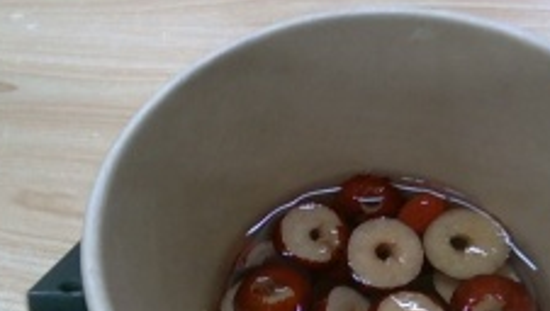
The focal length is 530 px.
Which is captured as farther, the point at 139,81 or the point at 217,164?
the point at 139,81

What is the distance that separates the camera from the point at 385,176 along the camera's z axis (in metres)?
0.119

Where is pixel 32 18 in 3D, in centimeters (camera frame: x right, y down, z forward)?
(-11.5, -6.5, 26.8)

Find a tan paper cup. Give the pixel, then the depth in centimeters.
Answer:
(393, 115), 10.5 centimeters

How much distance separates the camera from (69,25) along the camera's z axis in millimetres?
259

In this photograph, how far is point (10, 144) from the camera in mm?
206

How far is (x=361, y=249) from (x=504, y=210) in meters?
0.031

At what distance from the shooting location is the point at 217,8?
253 mm

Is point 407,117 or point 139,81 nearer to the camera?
point 407,117

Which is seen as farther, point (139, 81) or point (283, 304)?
point (139, 81)

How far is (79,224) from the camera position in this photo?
0.174m

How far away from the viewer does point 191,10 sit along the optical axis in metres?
0.255

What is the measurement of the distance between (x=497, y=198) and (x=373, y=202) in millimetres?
25

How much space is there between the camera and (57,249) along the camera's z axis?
0.554 ft

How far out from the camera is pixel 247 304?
0.305 ft

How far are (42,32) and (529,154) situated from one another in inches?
9.13

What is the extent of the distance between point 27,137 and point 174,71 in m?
0.060

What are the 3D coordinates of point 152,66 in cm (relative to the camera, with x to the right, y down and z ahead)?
(-5.0, -3.7, 22.9)
